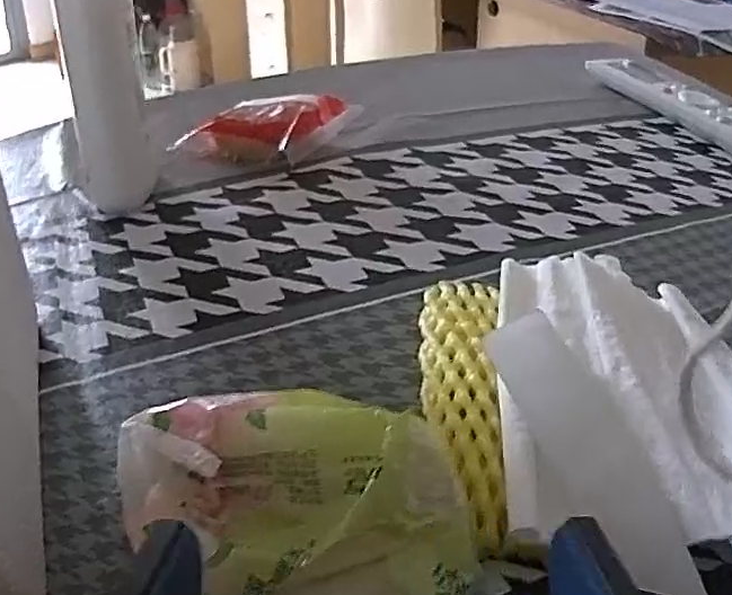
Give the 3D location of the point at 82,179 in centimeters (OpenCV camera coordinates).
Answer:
(-16.2, -6.9, 37.2)

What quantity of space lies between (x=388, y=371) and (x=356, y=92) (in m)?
0.28

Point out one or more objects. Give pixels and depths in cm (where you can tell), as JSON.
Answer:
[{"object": "white remote", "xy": [695, 106], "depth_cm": 42.8}, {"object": "yellow foam net", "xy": [458, 388]}, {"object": "houndstooth table", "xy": [323, 230], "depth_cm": 31.9}, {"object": "red snack packet", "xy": [266, 123], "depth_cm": 36.9}, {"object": "yellow-green plastic pack", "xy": [323, 489], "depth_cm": 14.3}, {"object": "pump bottle", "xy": [97, 61], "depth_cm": 29.1}]

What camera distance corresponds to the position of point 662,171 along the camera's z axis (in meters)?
0.38

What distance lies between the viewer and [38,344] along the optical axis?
0.25 m

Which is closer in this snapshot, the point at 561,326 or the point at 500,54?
the point at 561,326

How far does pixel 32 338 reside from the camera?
23.8cm

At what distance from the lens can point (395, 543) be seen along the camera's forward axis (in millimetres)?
140

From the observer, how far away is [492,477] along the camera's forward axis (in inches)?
7.19

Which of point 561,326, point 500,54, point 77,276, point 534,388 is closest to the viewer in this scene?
point 534,388

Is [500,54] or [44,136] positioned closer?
[44,136]

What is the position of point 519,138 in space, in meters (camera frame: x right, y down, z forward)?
(0.093, -0.098, 0.412)

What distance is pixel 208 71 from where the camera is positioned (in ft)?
8.66

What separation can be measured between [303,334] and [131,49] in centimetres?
16.4

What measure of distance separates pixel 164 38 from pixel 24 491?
2.83m

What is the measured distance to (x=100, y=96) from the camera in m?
0.30

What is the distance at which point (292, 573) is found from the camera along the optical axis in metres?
0.14

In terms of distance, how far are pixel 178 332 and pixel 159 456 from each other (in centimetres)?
11.7
